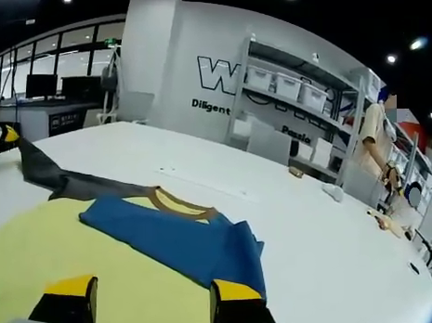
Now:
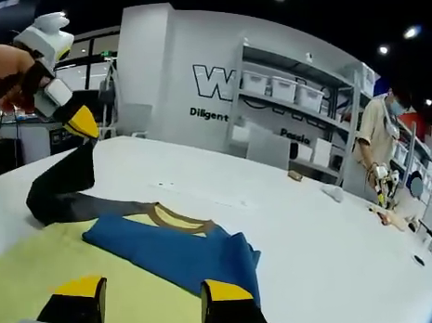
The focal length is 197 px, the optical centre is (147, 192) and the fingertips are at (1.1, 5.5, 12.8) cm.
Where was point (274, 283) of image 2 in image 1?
[278, 273]
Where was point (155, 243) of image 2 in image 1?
[156, 228]
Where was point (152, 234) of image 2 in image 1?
[153, 218]
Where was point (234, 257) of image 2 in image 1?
[238, 246]
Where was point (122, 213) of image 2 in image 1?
[121, 195]
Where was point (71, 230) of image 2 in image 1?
[67, 210]
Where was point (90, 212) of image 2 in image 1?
[88, 191]
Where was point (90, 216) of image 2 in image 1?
[88, 196]
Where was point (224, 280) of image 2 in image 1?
[232, 278]
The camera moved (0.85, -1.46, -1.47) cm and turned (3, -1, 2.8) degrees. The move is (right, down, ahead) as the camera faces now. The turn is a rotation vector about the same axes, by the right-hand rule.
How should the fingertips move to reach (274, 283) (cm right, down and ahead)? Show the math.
In image 1: (278, 273)
Lens distortion: significant, but it mostly cancels in the depth
Corrected for the turn = (278, 273) rotated by (-3, 1, -2.8) degrees = (290, 280)
Disparity in x = 290 - 274 = 16 px
Pixels from centre = 290 - 147 = 143 px
Depth = (focal length × move right - pixels from centre × move ahead) / disparity = (197 × 0.85 - 143 × (-1.47)) / 16 = (167.45 - (-210.21)) / 16 = 377.66 / 16 = 23.6 cm
Right of the camera ≈ 19.9 cm
Down from the camera ≈ 14.3 cm
Offset = (right, down, depth) - fingertips = (19.9, 14.3, 23.6) - (1.1, 5.5, 12.8) = (18.8, 8.8, 10.8) cm
Between the fingers? no
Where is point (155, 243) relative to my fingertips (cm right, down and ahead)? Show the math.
In image 1: (156, 228)
Lens distortion: small
Corrected for the turn = (156, 228) rotated by (-3, 1, -2.8) degrees = (162, 238)
Disparity in x = 162 - 155 = 7 px, too small to triangulate
Depth ≈ 30.4 cm
Right of the camera ≈ 1.3 cm
Down from the camera ≈ 8.2 cm
Offset = (right, down, depth) - fingertips = (1.3, 8.2, 30.4) - (1.1, 5.5, 12.8) = (0.2, 2.7, 17.6) cm
Between the fingers? no
